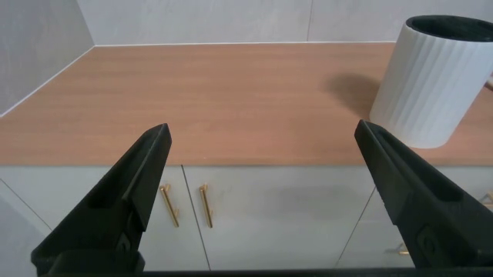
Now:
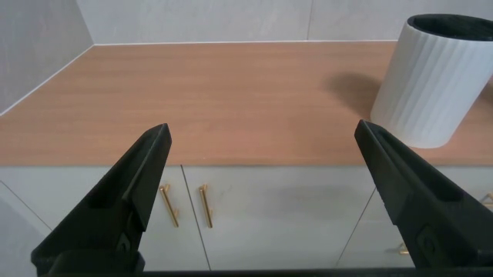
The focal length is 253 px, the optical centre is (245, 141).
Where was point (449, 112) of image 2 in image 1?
[448, 112]
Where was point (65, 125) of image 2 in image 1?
[66, 126]
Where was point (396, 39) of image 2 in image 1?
[394, 40]
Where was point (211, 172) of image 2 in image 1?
[211, 172]
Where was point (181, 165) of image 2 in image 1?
[181, 165]
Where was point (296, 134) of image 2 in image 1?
[296, 134]
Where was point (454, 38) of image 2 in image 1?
[451, 39]
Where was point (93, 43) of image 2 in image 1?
[94, 44]
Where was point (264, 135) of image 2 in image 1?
[264, 135]
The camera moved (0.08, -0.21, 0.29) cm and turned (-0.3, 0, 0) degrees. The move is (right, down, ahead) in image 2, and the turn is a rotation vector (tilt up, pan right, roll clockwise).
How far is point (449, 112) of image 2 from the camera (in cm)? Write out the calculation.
Same point in image 1: (448, 112)
Lens distortion: small
Corrected for the turn = (448, 112) rotated by (0.3, 0, 0) degrees = (448, 111)
Shift in x = 448 - 449 = -1 px, too small to triangulate
Depth ≈ 41.0 cm
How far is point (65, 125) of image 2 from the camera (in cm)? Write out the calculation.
Same point in image 1: (66, 126)
Lens distortion: small
Corrected for the turn = (66, 126) rotated by (0.3, 0, 0) degrees = (66, 125)
Shift in x = 66 - 65 = 1 px, too small to triangulate
Depth ≈ 53.4 cm
